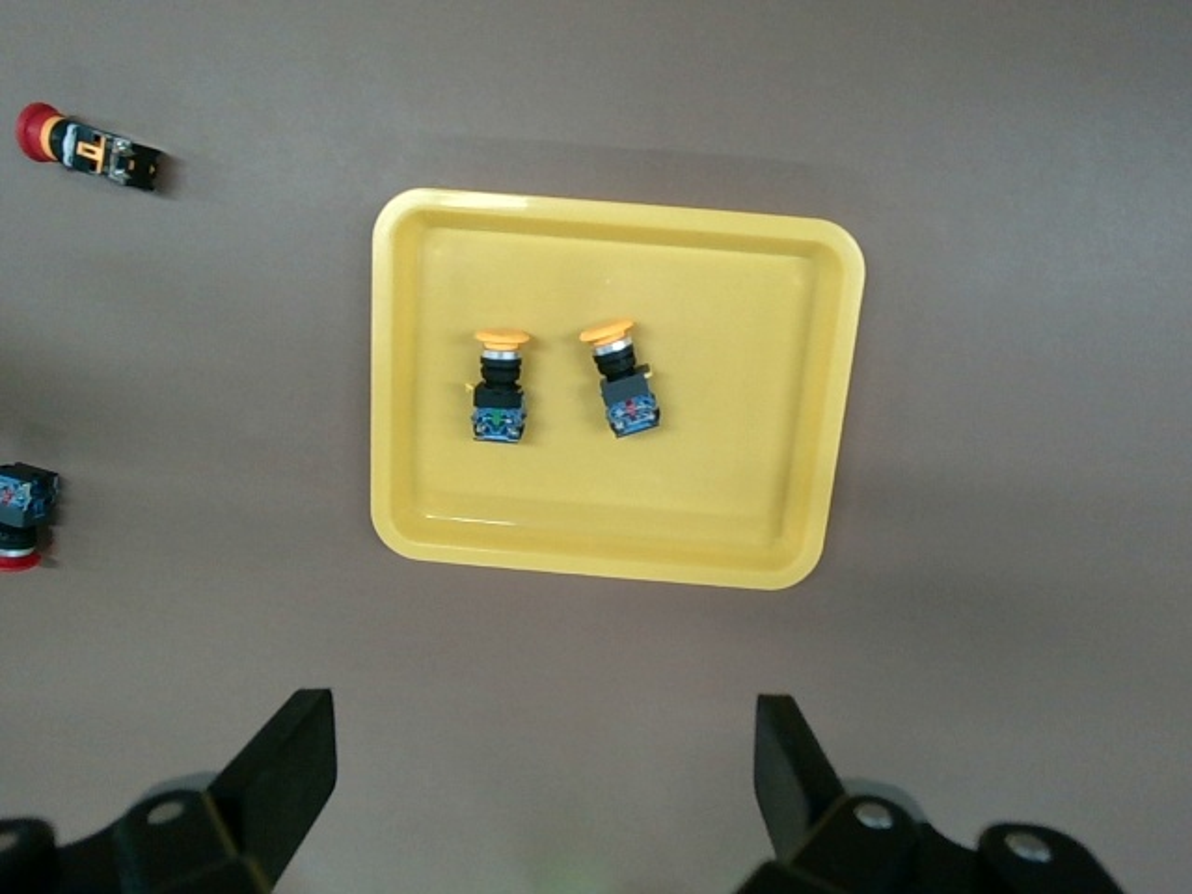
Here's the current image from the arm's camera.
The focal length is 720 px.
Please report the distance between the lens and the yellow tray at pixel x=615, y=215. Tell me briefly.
The yellow tray at pixel x=615, y=215 sits 18.8 inches from the camera.

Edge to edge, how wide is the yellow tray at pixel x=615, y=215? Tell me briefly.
The yellow tray at pixel x=615, y=215 has a width of 13.2 inches.

